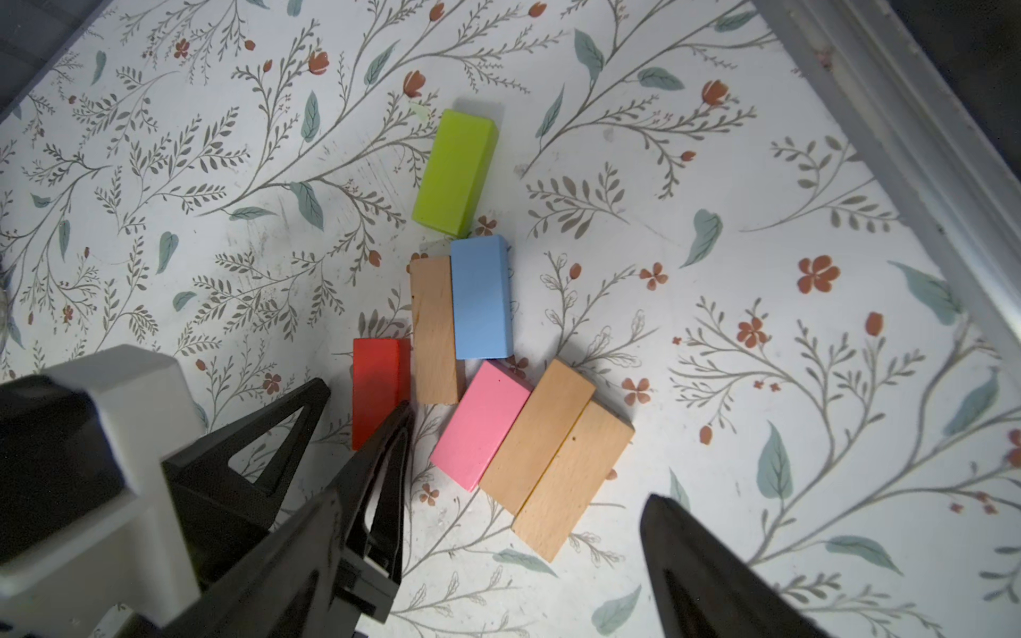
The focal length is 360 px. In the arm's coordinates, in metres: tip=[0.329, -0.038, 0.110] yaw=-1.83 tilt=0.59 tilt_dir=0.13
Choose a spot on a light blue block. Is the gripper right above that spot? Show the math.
Light blue block: pixel (480, 273)
Where the gripper would land: (540, 435)
Offset right in the picture ≈ -0.031 m
Offset up in the picture ≈ 0.077 m
Picture right, in the arm's axes = (cos(yaw), sin(yaw)) = (cos(-1.83), sin(-1.83)) = (-0.256, -0.967)
Picture up, in the arm's axes = (-sin(yaw), cos(yaw)) = (0.967, -0.256)
Move = offset right × picture right + offset up × picture up = -0.031 × (-0.256, -0.967) + 0.077 × (0.967, -0.256) = (0.082, 0.010) m
New position = tip + move = (0.329, -0.038) + (0.082, 0.010) = (0.411, -0.028) m
Length of the move = √(0.082² + 0.010²) = 0.083 m
Lined up (within 0.02 m)? 0.083 ≥ 0.02, so no
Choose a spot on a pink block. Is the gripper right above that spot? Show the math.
Pink block: pixel (494, 400)
Where the gripper would land: (540, 435)
Offset right in the picture ≈ -0.024 m
Offset up in the picture ≈ 0.015 m
Picture right, in the arm's axes = (cos(yaw), sin(yaw)) = (cos(-1.83), sin(-1.83)) = (-0.256, -0.967)
Picture up, in the arm's axes = (-sin(yaw), cos(yaw)) = (0.967, -0.256)
Move = offset right × picture right + offset up × picture up = -0.024 × (-0.256, -0.967) + 0.015 × (0.967, -0.256) = (0.021, 0.019) m
New position = tip + move = (0.329, -0.038) + (0.021, 0.019) = (0.350, -0.019) m
Length of the move = √(0.021² + 0.019²) = 0.028 m
Lined up (within 0.02 m)? 0.028 ≥ 0.02, so no
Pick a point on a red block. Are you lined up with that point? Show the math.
Red block: pixel (381, 384)
Where the gripper would land: (540, 435)
Offset right in the picture ≈ -0.089 m
Offset up in the picture ≈ 0.021 m
Picture right, in the arm's axes = (cos(yaw), sin(yaw)) = (cos(-1.83), sin(-1.83)) = (-0.256, -0.967)
Picture up, in the arm's axes = (-sin(yaw), cos(yaw)) = (0.967, -0.256)
Move = offset right × picture right + offset up × picture up = -0.089 × (-0.256, -0.967) + 0.021 × (0.967, -0.256) = (0.043, 0.081) m
New position = tip + move = (0.329, -0.038) + (0.043, 0.081) = (0.372, 0.043) m
Length of the move = √(0.043² + 0.081²) = 0.092 m
Lined up (within 0.02 m)? 0.092 ≥ 0.02, so no
